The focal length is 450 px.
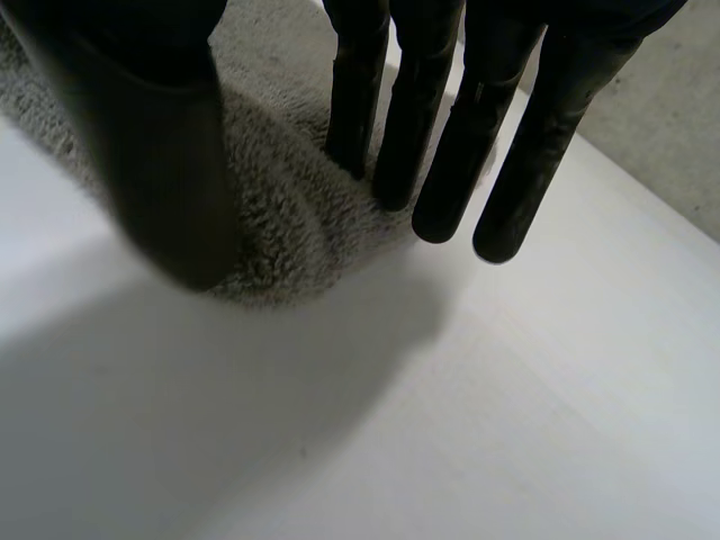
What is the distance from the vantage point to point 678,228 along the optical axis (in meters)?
0.543

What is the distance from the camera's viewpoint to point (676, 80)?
54.0cm

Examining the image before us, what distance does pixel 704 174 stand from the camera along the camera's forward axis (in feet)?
1.831

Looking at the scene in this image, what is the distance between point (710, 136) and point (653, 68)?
0.110m

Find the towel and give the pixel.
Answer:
(293, 214)

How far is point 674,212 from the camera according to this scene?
576mm

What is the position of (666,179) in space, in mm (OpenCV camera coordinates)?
(411, -115, 581)

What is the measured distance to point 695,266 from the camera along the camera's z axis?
487 mm

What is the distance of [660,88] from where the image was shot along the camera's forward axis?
551 millimetres

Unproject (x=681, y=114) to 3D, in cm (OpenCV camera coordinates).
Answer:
(40.7, -19.1, 54.9)

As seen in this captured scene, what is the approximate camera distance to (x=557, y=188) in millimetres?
478

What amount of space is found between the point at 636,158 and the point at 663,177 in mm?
42

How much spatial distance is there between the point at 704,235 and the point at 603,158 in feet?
0.526

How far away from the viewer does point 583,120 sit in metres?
0.607
